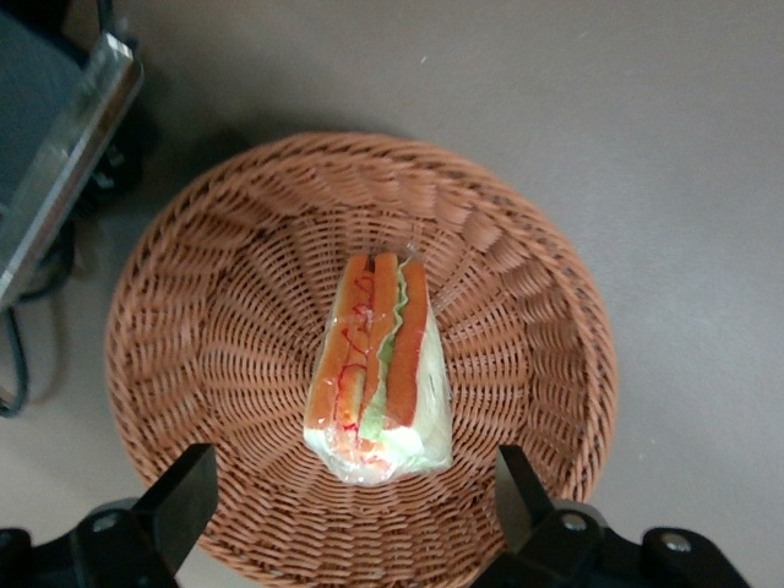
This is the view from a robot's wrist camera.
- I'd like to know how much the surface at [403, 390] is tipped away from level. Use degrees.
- 67 degrees
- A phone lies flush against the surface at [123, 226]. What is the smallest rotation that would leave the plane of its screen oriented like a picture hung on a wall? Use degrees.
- 90 degrees
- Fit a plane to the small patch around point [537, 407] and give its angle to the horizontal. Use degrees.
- 60 degrees
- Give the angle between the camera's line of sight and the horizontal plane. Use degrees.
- 75 degrees
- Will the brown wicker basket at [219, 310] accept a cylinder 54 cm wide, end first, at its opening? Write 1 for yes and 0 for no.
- 0
